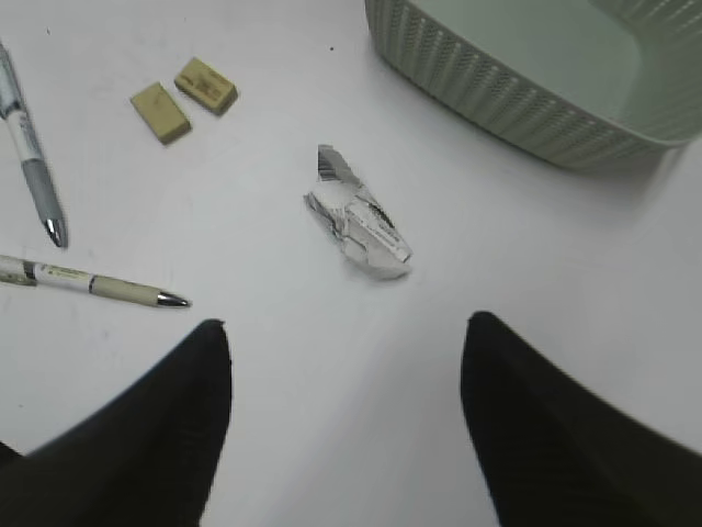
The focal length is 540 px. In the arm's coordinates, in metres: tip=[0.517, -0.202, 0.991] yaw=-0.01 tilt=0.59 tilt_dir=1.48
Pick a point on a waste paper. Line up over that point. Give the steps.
Waste paper: pixel (358, 225)
Spot straight below the gripper: (323, 341)
Error right in the image ≈ 0.021 m
Error up in the image ≈ 0.070 m
Image right, in the arm's axes = (cos(yaw), sin(yaw)) = (cos(-0.01), sin(-0.01)) = (1.000, -0.010)
Image up, in the arm's axes = (-sin(yaw), cos(yaw)) = (0.010, 1.000)
Move = error right × image right + error up × image up = 0.021 × (1.000, -0.010) + 0.070 × (0.010, 1.000) = (0.022, 0.070) m
Goal = tip + move = (0.517, -0.202) + (0.022, 0.070) = (0.539, -0.132) m
Length of the move = √(0.022² + 0.070²) = 0.073 m
Already lined up (within 0.02 m)? 0.073 ≥ 0.02, so no
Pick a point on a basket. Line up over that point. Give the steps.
Basket: pixel (527, 93)
Spot straight below the gripper: (323, 341)
Error right in the image ≈ 0.103 m
Error up in the image ≈ 0.126 m
Image right, in the arm's axes = (cos(yaw), sin(yaw)) = (cos(-0.01), sin(-0.01)) = (1.000, -0.010)
Image up, in the arm's axes = (-sin(yaw), cos(yaw)) = (0.010, 1.000)
Move = error right × image right + error up × image up = 0.103 × (1.000, -0.010) + 0.126 × (0.010, 1.000) = (0.104, 0.125) m
Goal = tip + move = (0.517, -0.202) + (0.104, 0.125) = (0.621, -0.077) m
Length of the move = √(0.104² + 0.125²) = 0.163 m
Already lined up (within 0.02 m)? 0.163 ≥ 0.02, so no
